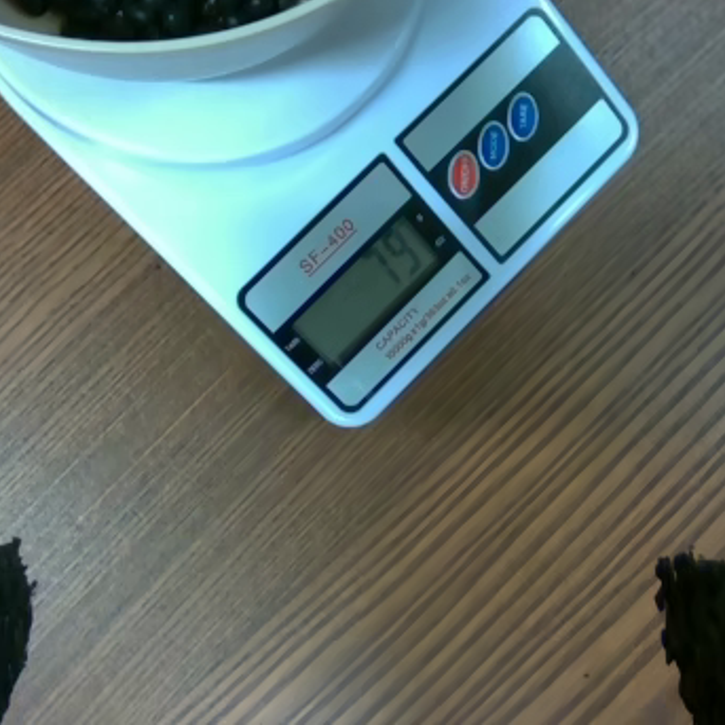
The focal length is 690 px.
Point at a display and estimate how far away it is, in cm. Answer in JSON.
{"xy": [373, 288], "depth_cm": 22.7}
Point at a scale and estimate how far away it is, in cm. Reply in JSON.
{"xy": [349, 182], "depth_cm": 22.1}
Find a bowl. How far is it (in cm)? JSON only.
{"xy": [195, 56], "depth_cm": 14.0}
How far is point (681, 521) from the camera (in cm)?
26.7
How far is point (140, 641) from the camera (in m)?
0.24
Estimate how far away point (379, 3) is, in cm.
20.7
